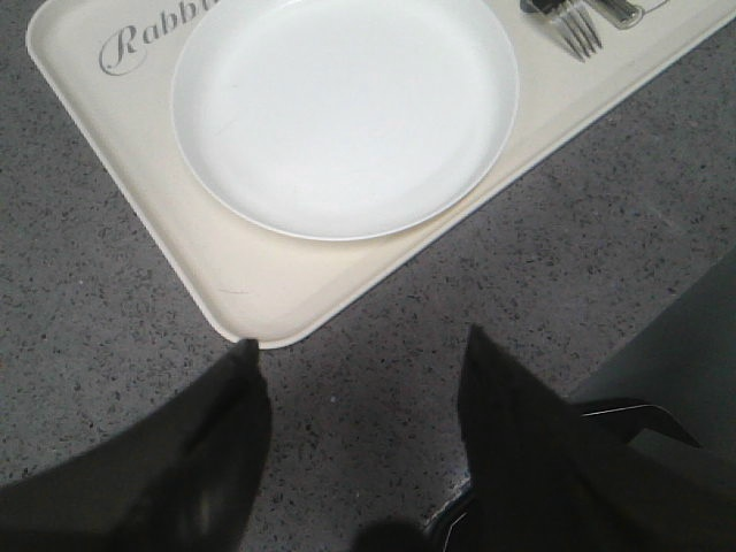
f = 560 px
Q: From where the camera is, is the spot at 32,438 the more distant one compared to the spot at 507,404?
A: yes
Q: please estimate depth for the spot at 444,243
A: 28.7 cm
Q: What's the z-distance of the spot at 528,108 from the camera?
A: 31.2 cm
Q: Along the viewing direction, how far away is the spot at 576,366?
A: 26.1 cm
Q: What depth does the camera see the spot at 461,271 at?
A: 28.1 cm
Q: i need the depth for the spot at 275,93
A: 32.2 cm
Q: How far would I have to move to get from the spot at 507,404 to the spot at 576,366 in a straight line?
A: 18.4 cm
Q: dist the spot at 275,93 to the spot at 444,243?
A: 13.0 cm
